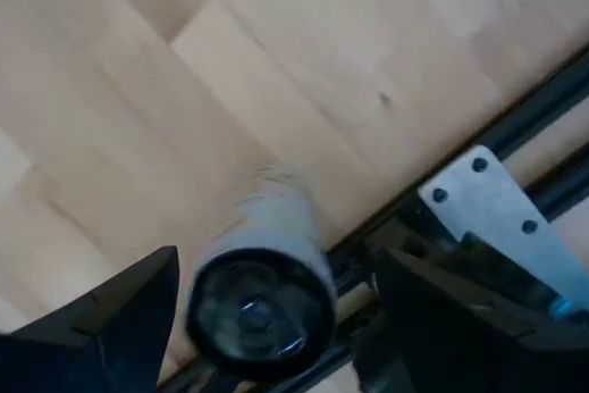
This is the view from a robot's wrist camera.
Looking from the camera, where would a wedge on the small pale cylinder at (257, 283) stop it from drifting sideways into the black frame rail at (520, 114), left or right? right
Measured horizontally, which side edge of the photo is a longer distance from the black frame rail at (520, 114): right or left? left
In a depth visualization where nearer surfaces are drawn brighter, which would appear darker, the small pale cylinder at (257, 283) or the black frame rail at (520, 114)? the black frame rail
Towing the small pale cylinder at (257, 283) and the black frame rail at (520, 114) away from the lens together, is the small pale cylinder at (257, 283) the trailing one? yes
